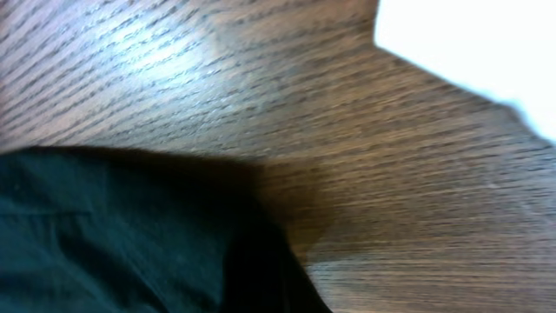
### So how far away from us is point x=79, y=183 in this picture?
The image puts point x=79, y=183 at a depth of 102 mm.

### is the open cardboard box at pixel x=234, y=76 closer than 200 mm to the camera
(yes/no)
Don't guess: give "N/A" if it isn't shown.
N/A

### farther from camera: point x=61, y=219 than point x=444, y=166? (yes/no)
Yes.

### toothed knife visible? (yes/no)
No.

